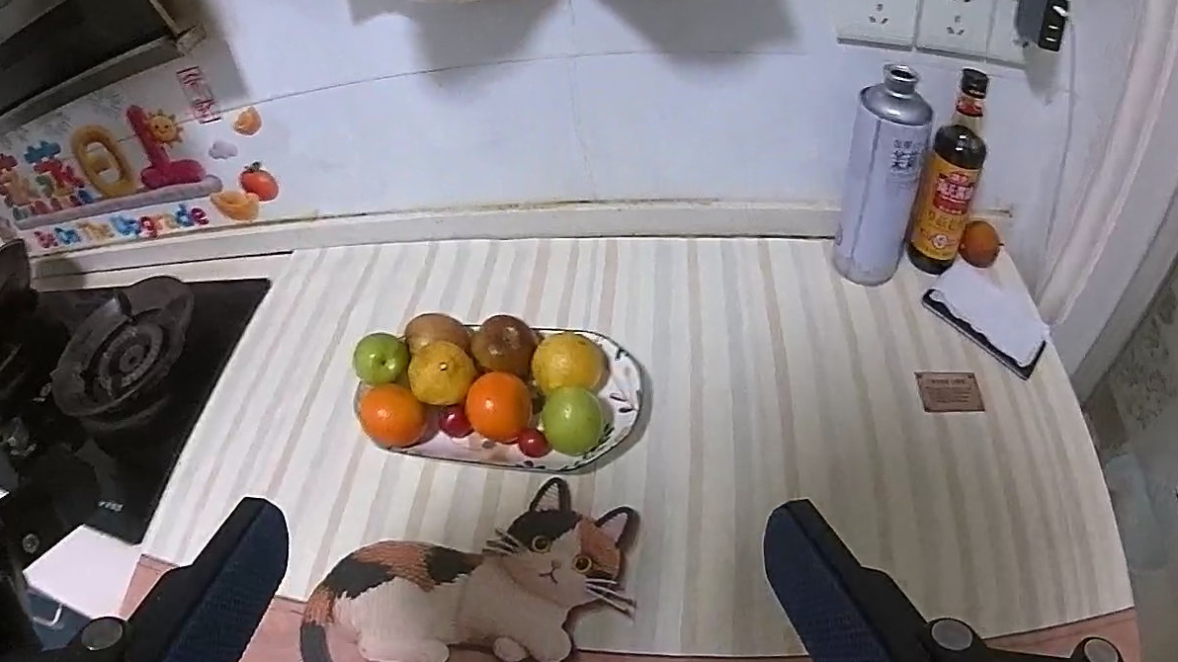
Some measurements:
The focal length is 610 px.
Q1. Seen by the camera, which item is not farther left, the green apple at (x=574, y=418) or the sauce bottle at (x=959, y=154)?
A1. the sauce bottle

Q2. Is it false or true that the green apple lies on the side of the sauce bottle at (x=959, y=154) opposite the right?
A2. true

